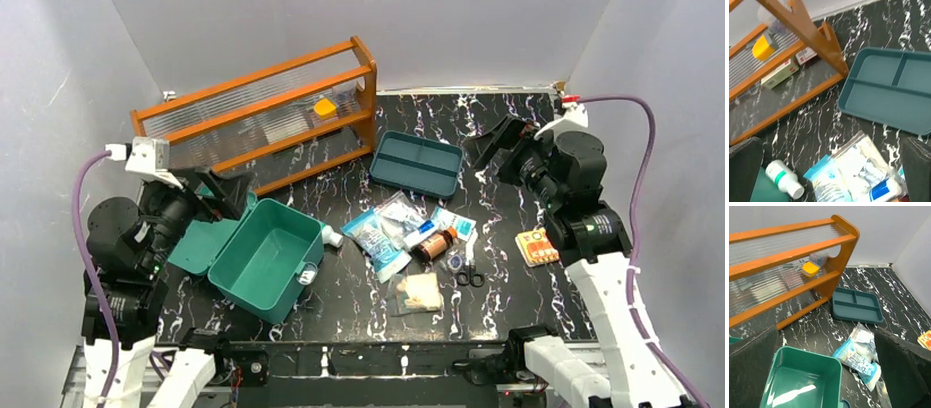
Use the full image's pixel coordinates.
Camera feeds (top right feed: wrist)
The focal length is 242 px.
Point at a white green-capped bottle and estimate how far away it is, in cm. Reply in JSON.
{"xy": [783, 178], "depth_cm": 51.1}
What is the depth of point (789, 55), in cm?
45.2
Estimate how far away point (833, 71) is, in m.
0.595
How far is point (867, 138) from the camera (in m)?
0.479
